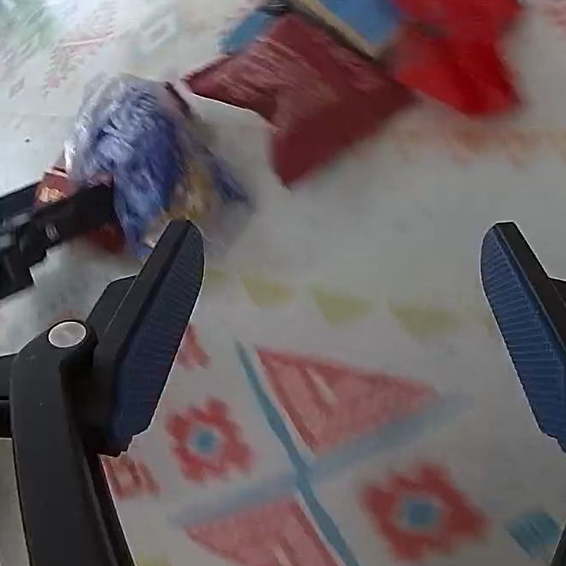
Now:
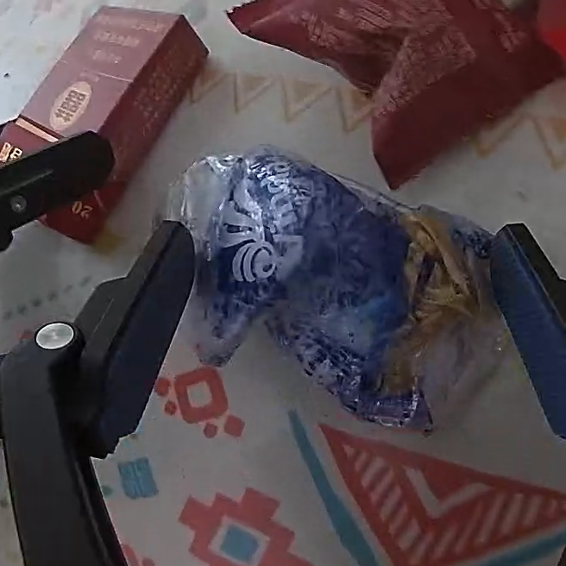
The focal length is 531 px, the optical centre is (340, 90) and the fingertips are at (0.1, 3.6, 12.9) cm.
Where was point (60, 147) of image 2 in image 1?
[86, 189]
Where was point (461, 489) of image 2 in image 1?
[347, 385]
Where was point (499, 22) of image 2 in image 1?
[354, 72]
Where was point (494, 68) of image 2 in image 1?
[352, 105]
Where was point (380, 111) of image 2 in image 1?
[275, 141]
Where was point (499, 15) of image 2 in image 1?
[357, 67]
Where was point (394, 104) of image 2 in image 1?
[283, 136]
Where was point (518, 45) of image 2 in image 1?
[372, 86]
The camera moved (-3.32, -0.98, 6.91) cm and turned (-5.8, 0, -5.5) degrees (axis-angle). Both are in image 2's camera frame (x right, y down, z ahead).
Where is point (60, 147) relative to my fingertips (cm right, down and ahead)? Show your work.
Same point in image 1: (86, 189)
Lens distortion: too large to triangulate
Depth by eye ≈ 14.2 cm
Right of the camera ≈ -8.3 cm
Down from the camera ≈ 1.7 cm
From the fingertips = (right, down, depth) − fingertips = (-8.3, 1.7, 14.2) − (0.1, 3.6, 12.9) = (-8.4, -1.9, 1.3) cm
Would closing now pinch that exact spot? no
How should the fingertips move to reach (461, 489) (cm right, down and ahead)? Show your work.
Same point in image 1: (347, 385)
Lens distortion: too large to triangulate
Depth by eye ≈ 9.1 cm
Right of the camera ≈ 2.7 cm
Down from the camera ≈ 8.8 cm
From the fingertips = (right, down, depth) − fingertips = (2.7, 8.8, 9.1) − (0.1, 3.6, 12.9) = (2.6, 5.2, -3.8) cm
Would closing now pinch that exact spot? no
